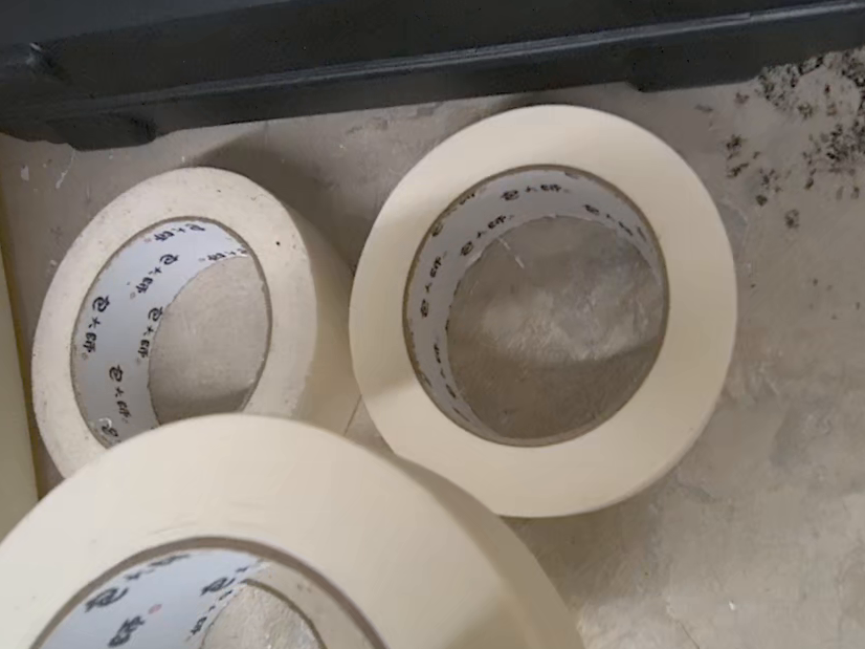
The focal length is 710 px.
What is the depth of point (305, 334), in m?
0.226
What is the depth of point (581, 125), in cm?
21.5
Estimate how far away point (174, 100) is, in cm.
25.6
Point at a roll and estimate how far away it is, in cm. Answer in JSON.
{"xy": [544, 161], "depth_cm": 21.7}
